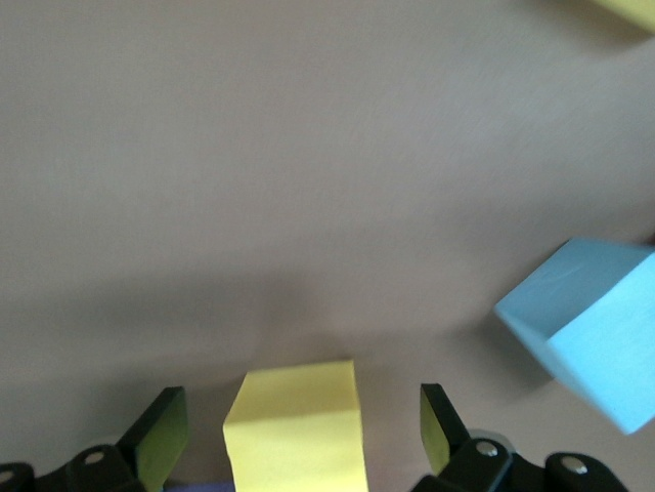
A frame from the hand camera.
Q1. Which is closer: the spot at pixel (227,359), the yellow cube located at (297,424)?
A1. It's the yellow cube located at (297,424).

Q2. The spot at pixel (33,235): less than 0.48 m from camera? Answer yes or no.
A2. yes

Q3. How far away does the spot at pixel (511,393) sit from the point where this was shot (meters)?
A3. That's 0.234 m.

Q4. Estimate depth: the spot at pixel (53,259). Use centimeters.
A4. The camera is 22.9 cm from the spot at pixel (53,259).

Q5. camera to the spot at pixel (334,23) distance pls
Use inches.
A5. I'd estimate 8.4 in.

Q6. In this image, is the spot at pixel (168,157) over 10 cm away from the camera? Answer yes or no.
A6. yes

